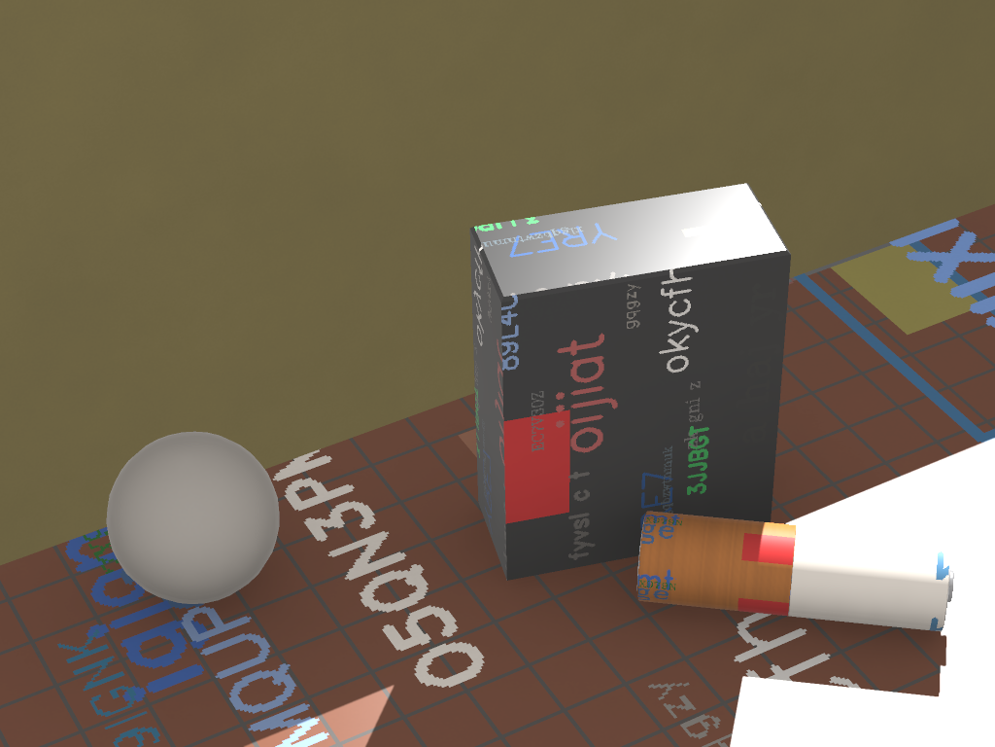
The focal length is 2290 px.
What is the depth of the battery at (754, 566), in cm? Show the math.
Physical size ~ 7.0 cm
Opposite edges: (640, 555), (952, 586)
Apparent size = sqrt((952 - 640)**2 + (586 - 555)**2) = 314 px
Depth = focal length * physical size / apparent size = 2290 * 7.0 / 314 = 51.1 cm
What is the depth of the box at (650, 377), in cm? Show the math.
Physical size ~ 7.2 cm
Opposite edges: (476, 405), (783, 356)
Apparent size = sqrt((783 - 476)**2 + (405 - 356)**2) = 311 px
Depth = focal length * physical size / apparent size = 2290 * 7.2 / 311 = 53.0 cm
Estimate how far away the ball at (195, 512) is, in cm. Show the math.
Physical size ~ 3.9 cm
Opposite edges: (154, 595), (231, 441)
Apparent size = sqrt((231 - 154)**2 + (595 - 441)**2) = 172 px
Depth = focal length * physical size / apparent size = 2290 * 3.9 / 172 = 51.9 cm
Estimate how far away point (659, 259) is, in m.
0.50
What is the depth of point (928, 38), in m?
0.87
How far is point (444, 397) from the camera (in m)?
0.85
